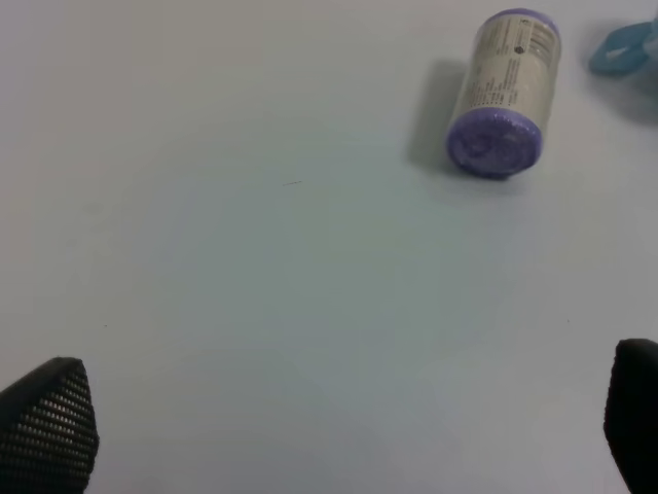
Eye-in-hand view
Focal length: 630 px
Depth reading at pixel x=472, y=255? Measure in centimetres. Number only.
42.2
Between the pouf at x=627, y=46 and pixel x=248, y=396, what's the distance? Measure in centimetres. Number only.
38.7
What is the range offset of the pouf at x=627, y=46 behind pixel x=248, y=396? Measure in centimetres. Number only.
11.5
what depth is pixel x=312, y=136 at
Measure in centimetres. Number only.
48.3
